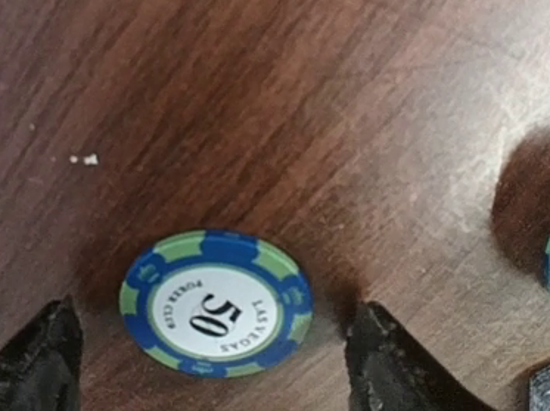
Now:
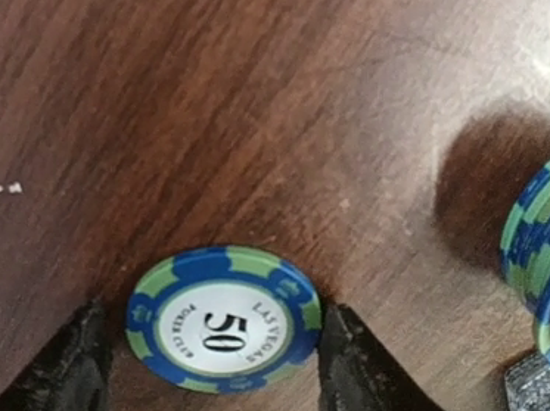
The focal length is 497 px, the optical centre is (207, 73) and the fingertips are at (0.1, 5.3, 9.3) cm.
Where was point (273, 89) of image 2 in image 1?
[361, 81]
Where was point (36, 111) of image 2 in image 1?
[124, 84]
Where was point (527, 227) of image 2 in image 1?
out of view
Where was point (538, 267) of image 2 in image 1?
out of view
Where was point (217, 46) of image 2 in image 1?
[313, 35]
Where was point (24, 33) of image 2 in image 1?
[120, 5]
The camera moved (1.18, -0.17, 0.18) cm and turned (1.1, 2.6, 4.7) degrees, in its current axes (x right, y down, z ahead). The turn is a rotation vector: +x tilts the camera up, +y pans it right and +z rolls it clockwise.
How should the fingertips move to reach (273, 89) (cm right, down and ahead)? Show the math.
In image 1: (361, 81)
Lens distortion: small
Corrected for the turn = (361, 81) rotated by (-1.1, -2.6, -4.7) degrees = (337, 79)
Shift in x = 337 - 273 = 64 px
Pixels from centre = 337 - 207 = 130 px
Depth = (focal length × move right - pixels from centre × move ahead) / shift = (497 × 1.18 - 130 × 0.18) / 64 = (586.46 - 23.4) / 64 = 563.06 / 64 = 8.8 cm
Right of the camera = (x - centre x) × depth / focal length = (273 - 207) × 8.8 / 497 = 1.2 cm
Down from the camera = (y - centre y) × depth / focal length = (89 - 73) × 8.8 / 497 = 0.3 cm
Offset = (right, down, depth) - fingertips = (1.2, 0.3, 8.8) - (0.1, 5.3, 9.3) = (1.1, -5.0, -0.5) cm
Would the fingertips close on that exact spot? no
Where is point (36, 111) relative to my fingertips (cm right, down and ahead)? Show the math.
In image 1: (124, 84)
Lens distortion: too large to triangulate
Depth ≈ 8.3 cm
Right of the camera ≈ -3.0 cm
Down from the camera ≈ 0.7 cm
Offset = (right, down, depth) - fingertips = (-3.0, 0.7, 8.3) - (0.1, 5.3, 9.3) = (-3.1, -4.6, -1.0) cm
Would the fingertips close on that exact spot? no
